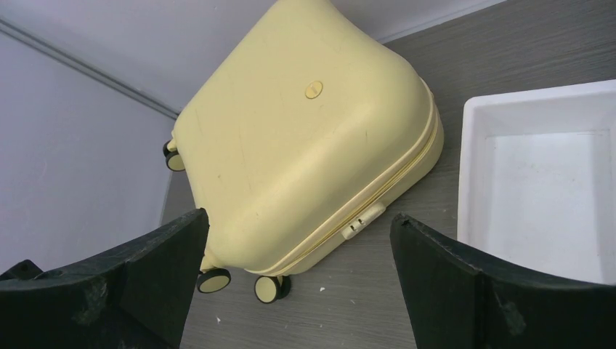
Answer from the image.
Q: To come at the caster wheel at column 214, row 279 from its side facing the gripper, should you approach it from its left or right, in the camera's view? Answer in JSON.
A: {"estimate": "right"}
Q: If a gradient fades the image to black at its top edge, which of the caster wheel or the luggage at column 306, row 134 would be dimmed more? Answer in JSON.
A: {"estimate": "the luggage"}
